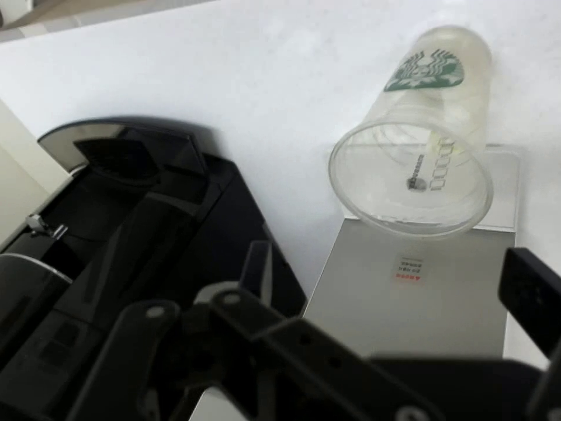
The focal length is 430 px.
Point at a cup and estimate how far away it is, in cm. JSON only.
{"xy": [411, 180], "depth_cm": 41.0}
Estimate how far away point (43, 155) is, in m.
1.02
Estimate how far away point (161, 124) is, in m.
0.53
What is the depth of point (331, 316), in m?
0.41
